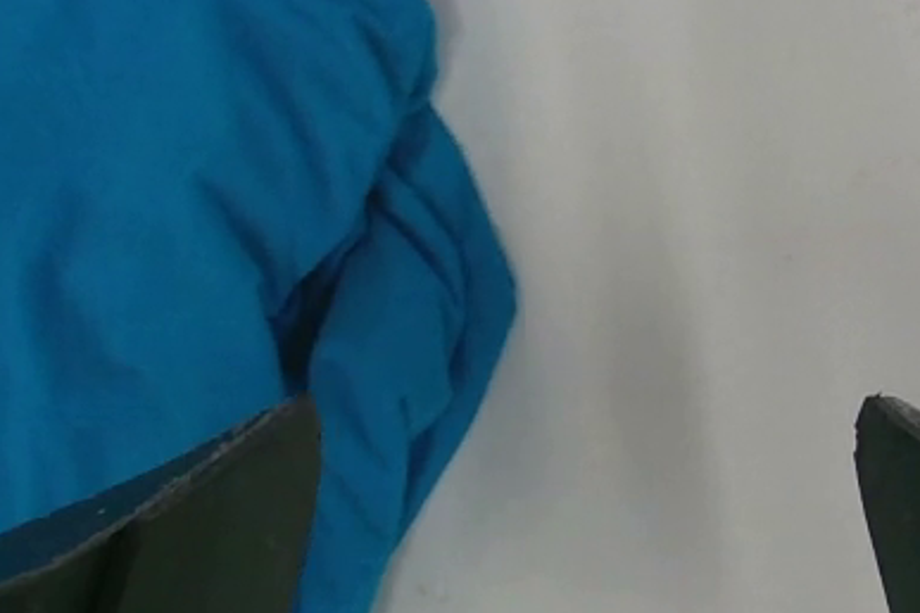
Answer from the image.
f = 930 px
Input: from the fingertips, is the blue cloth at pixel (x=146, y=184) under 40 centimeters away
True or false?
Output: true
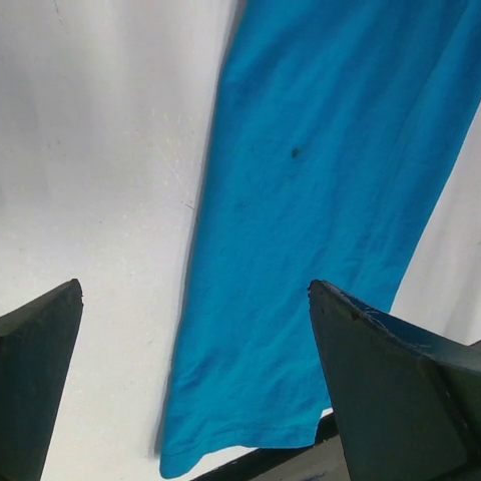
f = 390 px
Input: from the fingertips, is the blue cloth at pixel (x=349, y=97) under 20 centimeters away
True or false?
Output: true
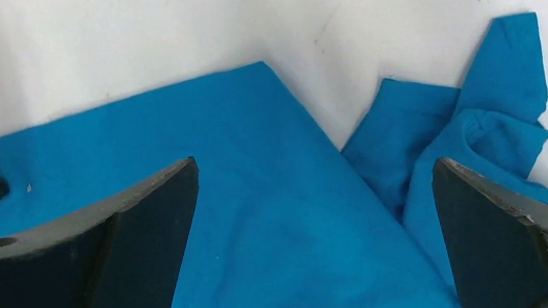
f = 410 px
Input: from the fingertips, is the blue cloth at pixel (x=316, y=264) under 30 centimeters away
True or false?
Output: true
